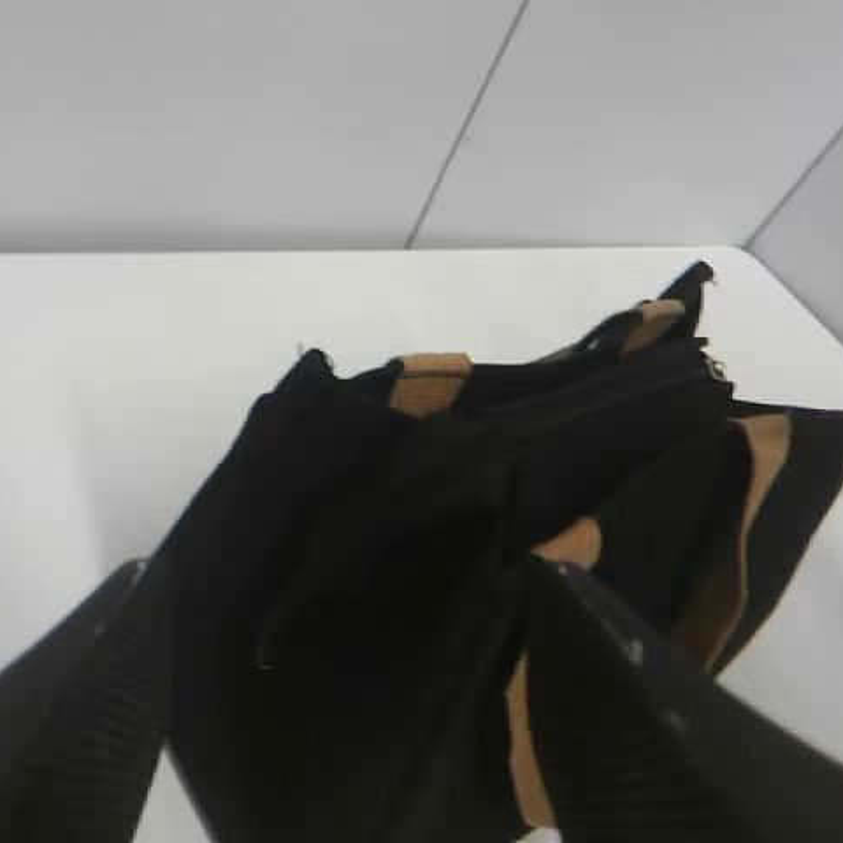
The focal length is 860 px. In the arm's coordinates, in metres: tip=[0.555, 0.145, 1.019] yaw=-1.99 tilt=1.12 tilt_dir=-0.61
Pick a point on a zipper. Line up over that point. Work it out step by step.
Zipper: pixel (615, 385)
Going straight down, the gripper lands: below the picture
Error right in the picture ≈ 0.114 m
Error up in the picture ≈ 0.131 m
Picture right, in the arm's axes = (cos(yaw), sin(yaw)) = (cos(-1.99), sin(-1.99)) = (-0.407, -0.913)
Picture up, in the arm's axes = (-sin(yaw), cos(yaw)) = (0.913, -0.407)
Move = error right × picture right + error up × picture up = 0.114 × (-0.407, -0.913) + 0.131 × (0.913, -0.407) = (0.073, -0.157) m
Target = tip + move = (0.555, 0.145) + (0.073, -0.157) = (0.628, -0.012) m
Length of the move = √(0.073² + (-0.157)²) = 0.173 m
Already lined up (within 0.02 m)? 0.173 ≥ 0.02, so no
